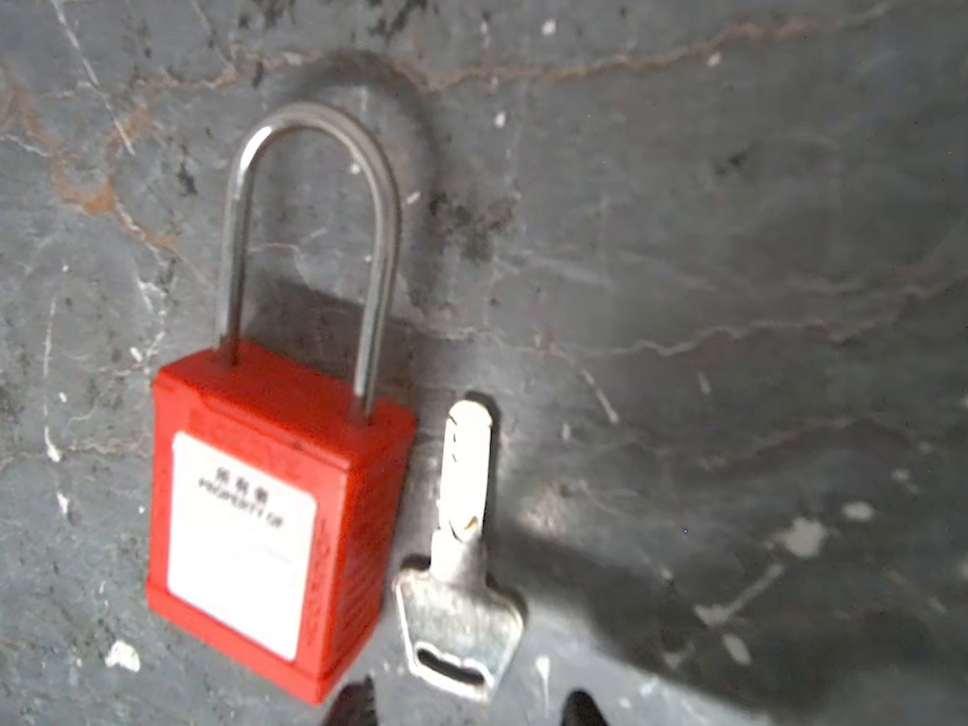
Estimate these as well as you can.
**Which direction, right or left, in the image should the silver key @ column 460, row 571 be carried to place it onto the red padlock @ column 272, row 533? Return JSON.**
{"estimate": "left"}

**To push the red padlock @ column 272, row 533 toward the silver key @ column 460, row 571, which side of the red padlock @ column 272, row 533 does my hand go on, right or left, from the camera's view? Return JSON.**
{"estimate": "left"}

